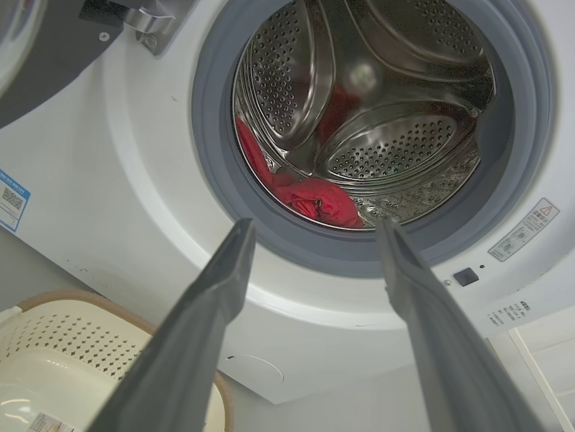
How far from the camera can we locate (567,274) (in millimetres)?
300

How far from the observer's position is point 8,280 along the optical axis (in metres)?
0.48

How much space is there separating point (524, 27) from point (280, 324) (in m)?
0.43

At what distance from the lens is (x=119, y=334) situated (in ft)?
1.42

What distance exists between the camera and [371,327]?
0.42 metres

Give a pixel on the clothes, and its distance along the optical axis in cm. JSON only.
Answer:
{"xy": [318, 202], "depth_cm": 46.9}

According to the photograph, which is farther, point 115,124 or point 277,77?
point 277,77

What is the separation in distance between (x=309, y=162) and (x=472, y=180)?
445mm

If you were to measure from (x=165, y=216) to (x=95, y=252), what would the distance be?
0.14 m

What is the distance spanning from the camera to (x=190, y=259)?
0.42m

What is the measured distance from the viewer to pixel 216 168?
1.166 feet

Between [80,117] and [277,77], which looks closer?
[80,117]

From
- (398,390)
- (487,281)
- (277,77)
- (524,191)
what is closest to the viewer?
(524,191)

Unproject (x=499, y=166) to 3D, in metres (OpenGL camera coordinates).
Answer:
(0.218, 0.051, -0.295)

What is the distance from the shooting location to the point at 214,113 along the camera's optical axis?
1.051ft

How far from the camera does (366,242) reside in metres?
0.43

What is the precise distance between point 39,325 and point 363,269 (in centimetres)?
40.2

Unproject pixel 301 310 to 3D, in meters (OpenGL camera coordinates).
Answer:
(0.019, -0.134, -0.443)
